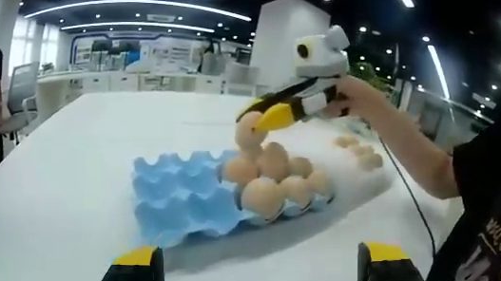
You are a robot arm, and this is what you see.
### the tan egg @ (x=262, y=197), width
3.9 cm

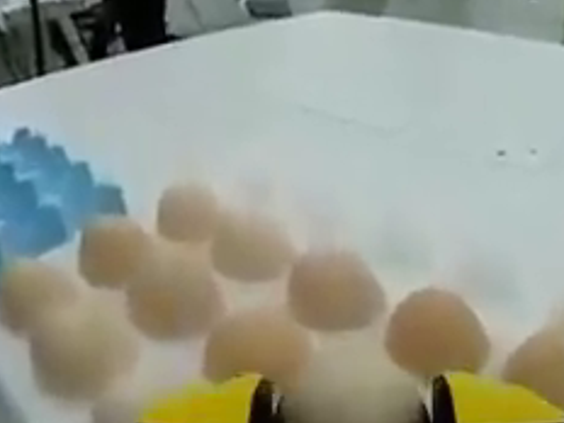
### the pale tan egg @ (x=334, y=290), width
4.2 cm

